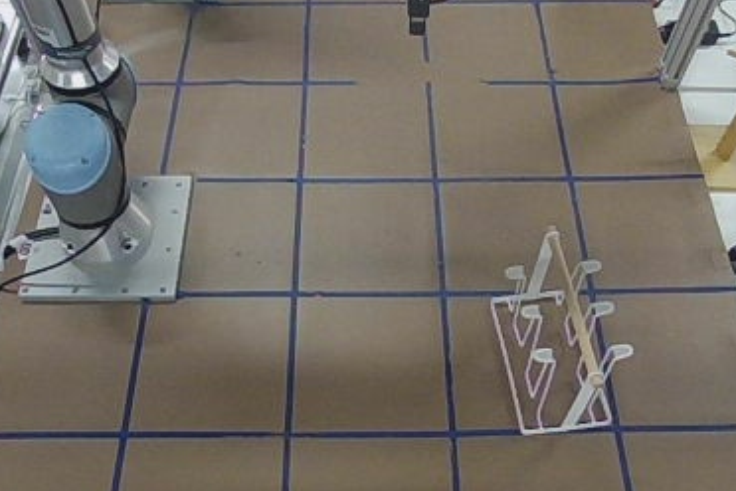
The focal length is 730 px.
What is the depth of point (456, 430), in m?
1.060
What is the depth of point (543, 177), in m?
1.298
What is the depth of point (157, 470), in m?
1.037
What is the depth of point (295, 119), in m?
1.369
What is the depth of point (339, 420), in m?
1.070
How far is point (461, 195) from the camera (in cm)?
127.7
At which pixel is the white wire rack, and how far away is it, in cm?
(558, 363), 111.7 cm
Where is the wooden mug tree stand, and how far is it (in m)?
(727, 157), 1.397 m
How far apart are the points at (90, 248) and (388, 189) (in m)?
0.508
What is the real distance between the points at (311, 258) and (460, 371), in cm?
31.2
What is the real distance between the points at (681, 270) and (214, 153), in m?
0.831
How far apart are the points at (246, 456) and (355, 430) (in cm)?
16.0
